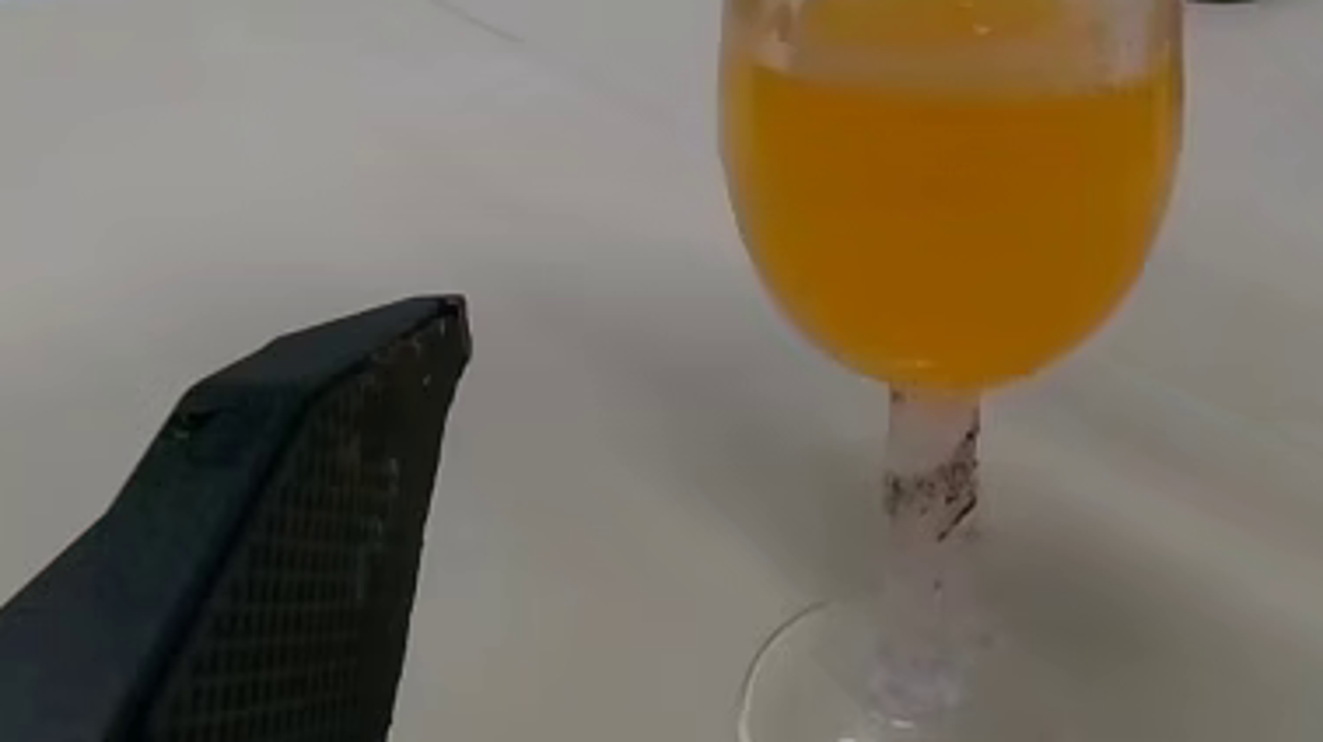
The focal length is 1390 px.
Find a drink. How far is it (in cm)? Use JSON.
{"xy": [953, 173], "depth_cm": 19.1}
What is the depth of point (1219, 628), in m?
0.285
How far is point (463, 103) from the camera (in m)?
0.532
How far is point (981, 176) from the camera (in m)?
0.191
